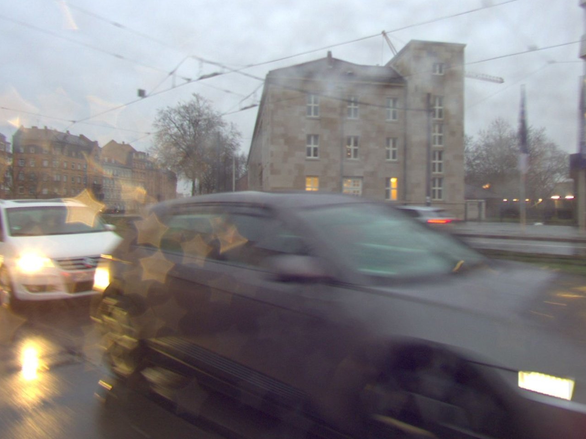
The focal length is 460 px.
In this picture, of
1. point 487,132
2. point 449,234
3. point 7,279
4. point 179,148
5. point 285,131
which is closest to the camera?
point 449,234

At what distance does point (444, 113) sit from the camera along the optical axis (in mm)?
39139

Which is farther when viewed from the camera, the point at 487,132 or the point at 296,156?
the point at 487,132

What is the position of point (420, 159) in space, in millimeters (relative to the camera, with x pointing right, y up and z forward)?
(11131, 5101, 38886)

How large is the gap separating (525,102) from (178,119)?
56.7 meters

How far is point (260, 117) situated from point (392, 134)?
60.0 ft

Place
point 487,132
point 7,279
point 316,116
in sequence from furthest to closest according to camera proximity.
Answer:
point 487,132, point 316,116, point 7,279

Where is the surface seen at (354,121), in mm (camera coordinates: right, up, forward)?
(5522, 8485, 39727)

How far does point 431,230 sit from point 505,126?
6933 centimetres

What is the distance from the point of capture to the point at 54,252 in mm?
6794

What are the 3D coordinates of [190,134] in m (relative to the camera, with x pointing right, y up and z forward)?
(-14.79, 12.12, 67.04)

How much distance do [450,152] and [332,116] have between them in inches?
425

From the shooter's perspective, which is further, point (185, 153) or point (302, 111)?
point (185, 153)

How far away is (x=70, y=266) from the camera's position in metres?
6.86

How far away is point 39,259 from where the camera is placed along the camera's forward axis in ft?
21.5

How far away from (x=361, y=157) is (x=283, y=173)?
7048 mm

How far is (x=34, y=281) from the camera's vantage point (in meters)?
6.52

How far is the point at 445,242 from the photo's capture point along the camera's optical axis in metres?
3.52

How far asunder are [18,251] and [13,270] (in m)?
0.26

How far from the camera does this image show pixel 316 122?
39.2m

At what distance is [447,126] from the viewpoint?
39147 mm

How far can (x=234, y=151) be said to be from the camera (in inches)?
2646
